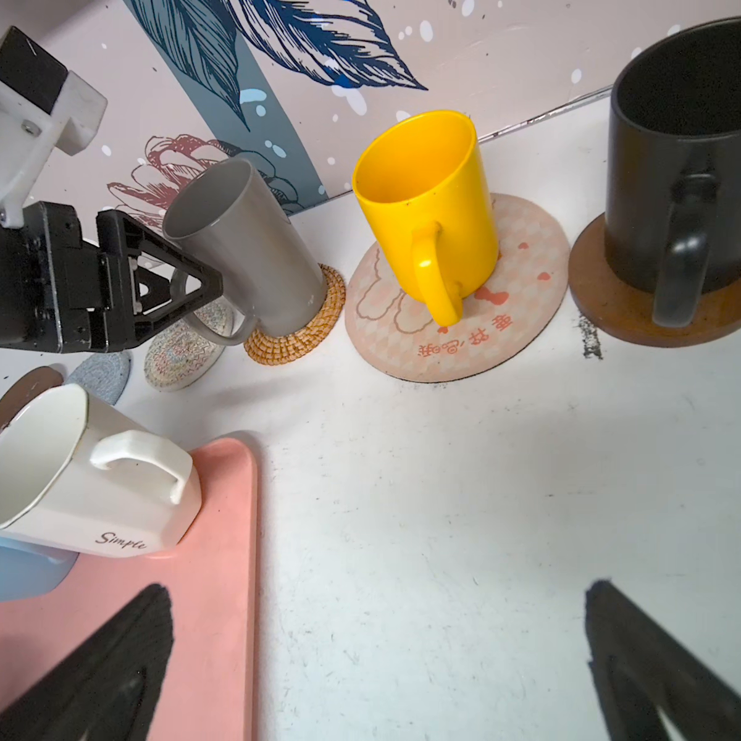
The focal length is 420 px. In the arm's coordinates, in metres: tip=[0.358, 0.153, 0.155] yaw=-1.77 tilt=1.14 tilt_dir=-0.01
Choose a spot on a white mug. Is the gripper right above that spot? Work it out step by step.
White mug: pixel (81, 482)
Spot straight below the gripper: (485, 649)
Offset right in the picture ≈ -0.188 m
Offset up in the picture ≈ 0.070 m
Picture right, in the arm's axes = (cos(yaw), sin(yaw)) = (cos(-1.77), sin(-1.77)) = (-0.198, -0.980)
Picture up, in the arm's axes = (-sin(yaw), cos(yaw)) = (0.980, -0.198)
Move = offset right · picture right + offset up · picture up = -0.188 · (-0.198, -0.980) + 0.070 · (0.980, -0.198) = (0.106, 0.170) m
Target = tip + move = (0.358, 0.153) + (0.106, 0.170) = (0.464, 0.323) m
Distance to move = √(0.106² + 0.170²) = 0.200 m
Lined up (within 0.02 m)? 0.200 ≥ 0.02, so no
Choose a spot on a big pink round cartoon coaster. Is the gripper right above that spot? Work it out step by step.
Big pink round cartoon coaster: pixel (398, 338)
Spot straight below the gripper: (485, 649)
Offset right in the picture ≈ -0.034 m
Offset up in the picture ≈ 0.188 m
Picture right, in the arm's axes = (cos(yaw), sin(yaw)) = (cos(-1.77), sin(-1.77)) = (-0.198, -0.980)
Picture up, in the arm's axes = (-sin(yaw), cos(yaw)) = (0.980, -0.198)
Move = offset right · picture right + offset up · picture up = -0.034 · (-0.198, -0.980) + 0.188 · (0.980, -0.198) = (0.191, -0.004) m
Target = tip + move = (0.358, 0.153) + (0.191, -0.004) = (0.549, 0.149) m
Distance to move = √(0.191² + (-0.004)²) = 0.191 m
Lined up (within 0.02 m)? 0.191 ≥ 0.02, so no
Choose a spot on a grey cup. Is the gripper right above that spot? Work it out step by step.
Grey cup: pixel (225, 222)
Spot straight below the gripper: (485, 649)
Offset right in the picture ≈ -0.116 m
Offset up in the picture ≈ 0.220 m
Picture right, in the arm's axes = (cos(yaw), sin(yaw)) = (cos(-1.77), sin(-1.77)) = (-0.198, -0.980)
Picture up, in the arm's axes = (-sin(yaw), cos(yaw)) = (0.980, -0.198)
Move = offset right · picture right + offset up · picture up = -0.116 · (-0.198, -0.980) + 0.220 · (0.980, -0.198) = (0.239, 0.070) m
Target = tip + move = (0.358, 0.153) + (0.239, 0.070) = (0.597, 0.223) m
Distance to move = √(0.239² + 0.070²) = 0.249 m
Lined up (within 0.02 m)? 0.249 ≥ 0.02, so no
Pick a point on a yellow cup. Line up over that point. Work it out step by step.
Yellow cup: pixel (439, 271)
Spot straight below the gripper: (485, 649)
Offset right in the picture ≈ 0.014 m (measured in the arm's xy plane; from this camera angle, the point appears left of the landing spot)
Offset up in the picture ≈ 0.162 m
Picture right, in the arm's axes = (cos(yaw), sin(yaw)) = (cos(-1.77), sin(-1.77)) = (-0.198, -0.980)
Picture up, in the arm's axes = (-sin(yaw), cos(yaw)) = (0.980, -0.198)
Move = offset right · picture right + offset up · picture up = 0.014 · (-0.198, -0.980) + 0.162 · (0.980, -0.198) = (0.156, -0.046) m
Target = tip + move = (0.358, 0.153) + (0.156, -0.046) = (0.514, 0.107) m
Distance to move = √(0.156² + (-0.046)²) = 0.163 m
Lined up before moving (within 0.02 m)? 0.163 ≥ 0.02, so no
